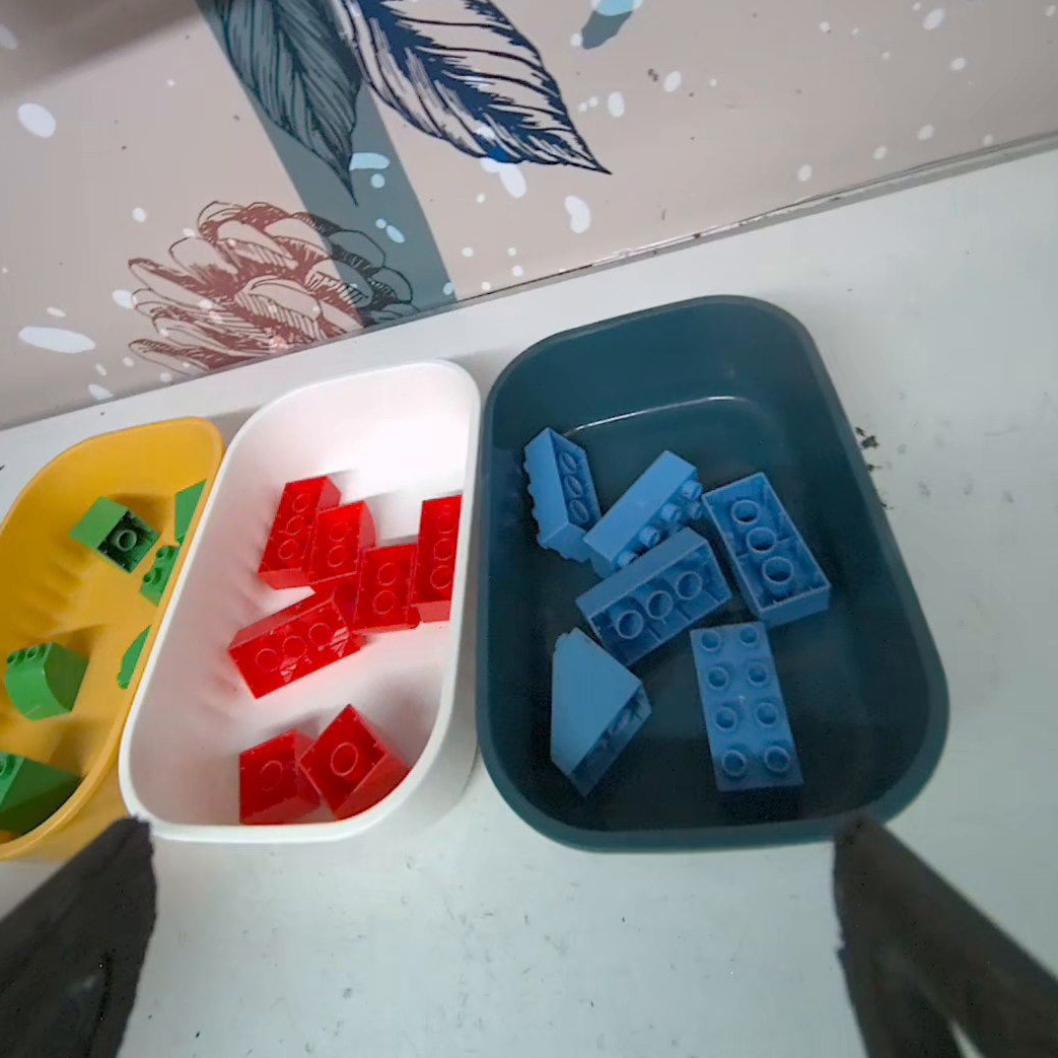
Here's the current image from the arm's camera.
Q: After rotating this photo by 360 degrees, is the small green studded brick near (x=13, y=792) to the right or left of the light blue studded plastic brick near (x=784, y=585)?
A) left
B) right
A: A
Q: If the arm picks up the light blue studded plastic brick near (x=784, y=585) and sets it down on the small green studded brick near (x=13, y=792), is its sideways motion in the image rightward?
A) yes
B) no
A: B
